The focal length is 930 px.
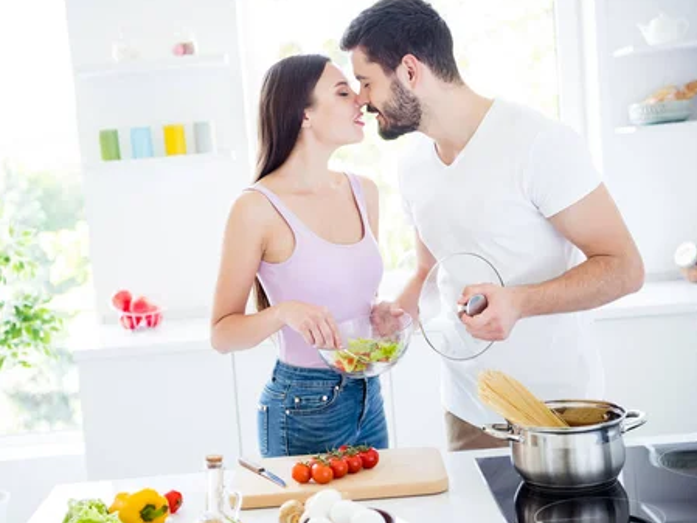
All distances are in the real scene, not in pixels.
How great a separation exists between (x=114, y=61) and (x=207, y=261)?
2.91 ft

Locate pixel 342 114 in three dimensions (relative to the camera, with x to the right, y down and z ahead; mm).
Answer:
(-15, -363, 2306)

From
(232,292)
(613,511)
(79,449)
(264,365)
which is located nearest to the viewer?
(613,511)

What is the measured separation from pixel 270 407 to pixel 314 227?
447 millimetres

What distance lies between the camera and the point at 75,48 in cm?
381

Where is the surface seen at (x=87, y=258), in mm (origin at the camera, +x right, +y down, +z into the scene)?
(-1141, -14, 4074)

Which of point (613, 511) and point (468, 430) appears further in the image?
point (468, 430)

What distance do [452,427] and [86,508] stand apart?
42.0 inches

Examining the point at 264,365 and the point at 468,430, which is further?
the point at 264,365

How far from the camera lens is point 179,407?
330 centimetres

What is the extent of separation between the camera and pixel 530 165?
6.71ft

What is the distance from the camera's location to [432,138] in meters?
2.27

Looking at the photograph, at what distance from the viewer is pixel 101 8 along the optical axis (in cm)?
379

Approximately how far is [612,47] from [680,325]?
4.07 ft

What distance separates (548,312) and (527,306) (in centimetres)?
8

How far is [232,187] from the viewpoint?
3.90m

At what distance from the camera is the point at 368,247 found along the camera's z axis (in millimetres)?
2308

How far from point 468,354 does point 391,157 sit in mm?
2331

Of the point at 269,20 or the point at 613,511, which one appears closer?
the point at 613,511

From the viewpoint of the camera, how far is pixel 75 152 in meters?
4.07

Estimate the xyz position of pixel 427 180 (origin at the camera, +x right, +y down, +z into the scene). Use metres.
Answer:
(0.19, -0.19, 2.22)

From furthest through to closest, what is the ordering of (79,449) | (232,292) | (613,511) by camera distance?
(79,449) → (232,292) → (613,511)

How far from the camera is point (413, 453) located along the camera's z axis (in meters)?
1.81
